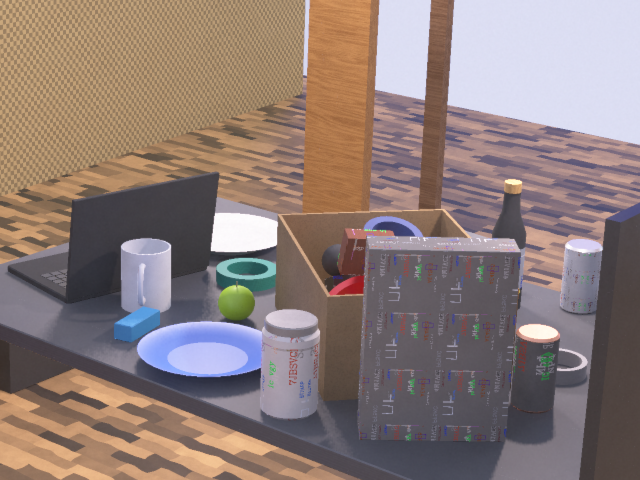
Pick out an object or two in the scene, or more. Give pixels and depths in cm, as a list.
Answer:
- laptop [121,223]: 267.5 cm
- mug [145,274]: 261.7 cm

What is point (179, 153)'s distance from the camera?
6863mm

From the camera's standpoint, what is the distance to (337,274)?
8.594 ft

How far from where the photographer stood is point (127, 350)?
97.97 inches

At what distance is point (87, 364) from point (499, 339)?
69.6 cm

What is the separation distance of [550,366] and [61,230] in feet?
12.292

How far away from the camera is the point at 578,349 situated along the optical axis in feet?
8.406

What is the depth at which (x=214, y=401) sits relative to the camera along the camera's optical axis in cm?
231.6

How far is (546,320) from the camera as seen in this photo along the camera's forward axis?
2682mm

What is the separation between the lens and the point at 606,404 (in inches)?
74.07

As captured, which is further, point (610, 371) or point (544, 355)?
point (544, 355)

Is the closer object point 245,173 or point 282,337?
point 282,337

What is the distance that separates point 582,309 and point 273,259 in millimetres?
603

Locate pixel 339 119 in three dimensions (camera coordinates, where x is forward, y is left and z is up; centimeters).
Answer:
(474.7, -6.0, 37.3)

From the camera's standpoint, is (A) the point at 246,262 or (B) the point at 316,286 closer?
(B) the point at 316,286

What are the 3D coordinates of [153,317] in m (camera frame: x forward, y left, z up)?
(2.570, 0.279, -0.130)

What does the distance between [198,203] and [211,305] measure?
0.665ft

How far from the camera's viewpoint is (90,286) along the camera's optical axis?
2.687 metres
